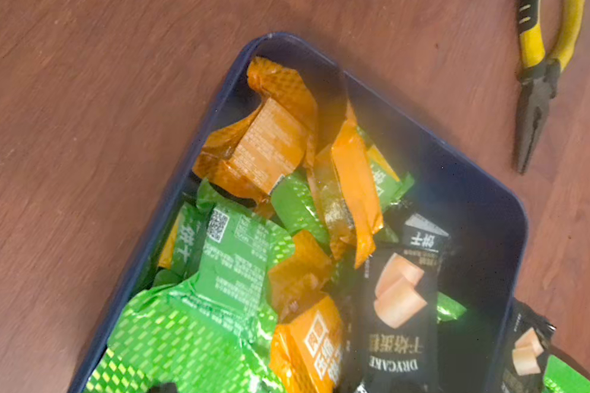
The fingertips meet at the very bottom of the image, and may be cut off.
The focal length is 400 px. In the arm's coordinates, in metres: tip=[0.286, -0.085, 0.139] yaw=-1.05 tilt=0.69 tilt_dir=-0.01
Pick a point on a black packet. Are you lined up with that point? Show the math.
Black packet: pixel (515, 392)
Spot straight below the gripper: (216, 315)
Offset right in the picture ≈ 0.213 m
Offset up in the picture ≈ -0.074 m
Picture right, in the arm's axes = (cos(yaw), sin(yaw)) = (cos(-1.05), sin(-1.05)) = (0.498, -0.867)
Picture up, in the arm's axes = (-sin(yaw), cos(yaw)) = (0.867, 0.498)
Move = offset right · picture right + offset up · picture up = 0.213 · (0.498, -0.867) + (-0.074) · (0.867, 0.498) = (0.042, -0.222) m
Target = tip + move = (0.286, -0.085) + (0.042, -0.222) = (0.328, -0.307) m
Distance to move = √(0.042² + (-0.222)²) = 0.226 m
Lined up (within 0.02 m)? 0.226 ≥ 0.02, so no
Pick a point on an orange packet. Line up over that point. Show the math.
Orange packet: pixel (309, 338)
Spot straight below the gripper: (216, 315)
Offset right in the picture ≈ 0.046 m
Offset up in the picture ≈ -0.015 m
Picture right, in the arm's axes = (cos(yaw), sin(yaw)) = (cos(-1.05), sin(-1.05)) = (0.498, -0.867)
Picture up, in the arm's axes = (-sin(yaw), cos(yaw)) = (0.867, 0.498)
Move = offset right · picture right + offset up · picture up = 0.046 · (0.498, -0.867) + (-0.015) · (0.867, 0.498) = (0.010, -0.047) m
Target = tip + move = (0.286, -0.085) + (0.010, -0.047) = (0.296, -0.132) m
Distance to move = √(0.010² + (-0.047)²) = 0.048 m
Lined up already (within 0.02 m)? 0.048 ≥ 0.02, so no
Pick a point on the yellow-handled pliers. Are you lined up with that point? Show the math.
Yellow-handled pliers: pixel (542, 68)
Spot straight below the gripper: (216, 315)
Offset right in the picture ≈ 0.259 m
Offset up in the picture ≈ 0.144 m
Picture right, in the arm's axes = (cos(yaw), sin(yaw)) = (cos(-1.05), sin(-1.05)) = (0.498, -0.867)
Picture up, in the arm's axes = (-sin(yaw), cos(yaw)) = (0.867, 0.498)
Move = offset right · picture right + offset up · picture up = 0.259 · (0.498, -0.867) + 0.144 · (0.867, 0.498) = (0.254, -0.153) m
Target = tip + move = (0.286, -0.085) + (0.254, -0.153) = (0.540, -0.238) m
Distance to move = √(0.254² + (-0.153)²) = 0.297 m
Lined up (within 0.02 m)? 0.297 ≥ 0.02, so no
